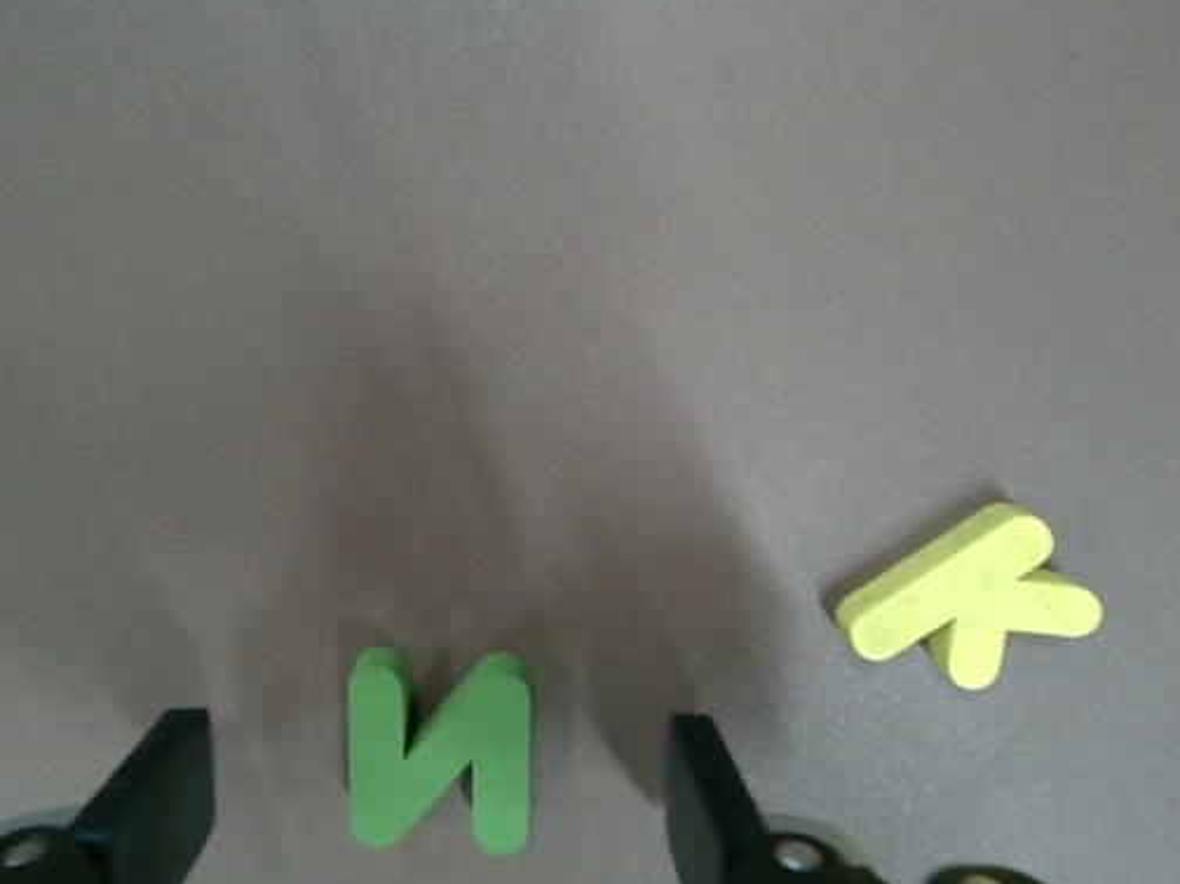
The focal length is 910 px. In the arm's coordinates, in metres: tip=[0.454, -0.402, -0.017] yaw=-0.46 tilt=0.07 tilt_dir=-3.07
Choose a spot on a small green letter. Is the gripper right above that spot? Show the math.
Small green letter: at (475, 732)
Going straight down, the gripper lands at: (438, 775)
Gap right in the image ≈ 0.009 m
Gap up in the image ≈ 0.017 m
Image right, in the arm's axes = (cos(yaw), sin(yaw)) = (cos(-0.46), sin(-0.46)) = (0.896, -0.444)
Image up, in the arm's axes = (-sin(yaw), cos(yaw)) = (0.444, 0.896)
Move = gap right × image right + gap up × image up = 0.009 × (0.896, -0.444) + 0.017 × (0.444, 0.896) = (0.016, 0.011) m
Goal = tip + move = (0.454, -0.402) + (0.016, 0.011) = (0.470, -0.391) m
Length of the move = √(0.016² + 0.011²) = 0.019 m
Lined up (within 0.02 m)? 0.019 < 0.02, so yes
